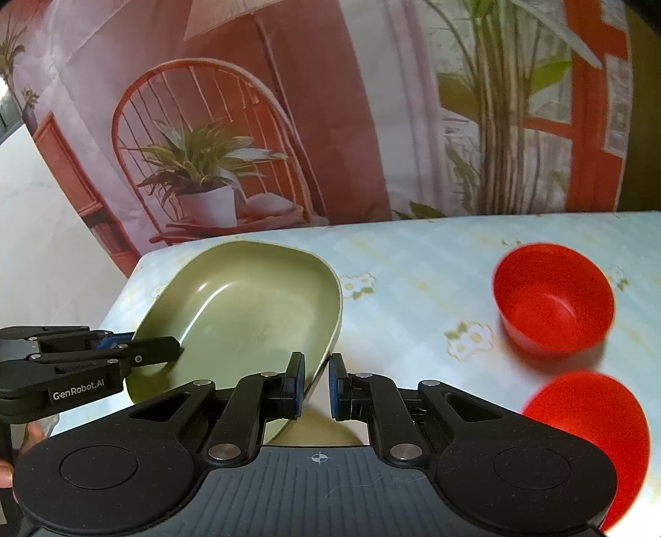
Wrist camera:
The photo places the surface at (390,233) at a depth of fifteen inches.
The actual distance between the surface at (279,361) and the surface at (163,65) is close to nineteen inches.
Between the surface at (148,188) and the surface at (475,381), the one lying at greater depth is the surface at (148,188).
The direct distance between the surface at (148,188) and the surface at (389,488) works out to twenty-seven inches.
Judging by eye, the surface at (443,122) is thirteen inches from the camera.
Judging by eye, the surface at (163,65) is fourteen inches from the camera.
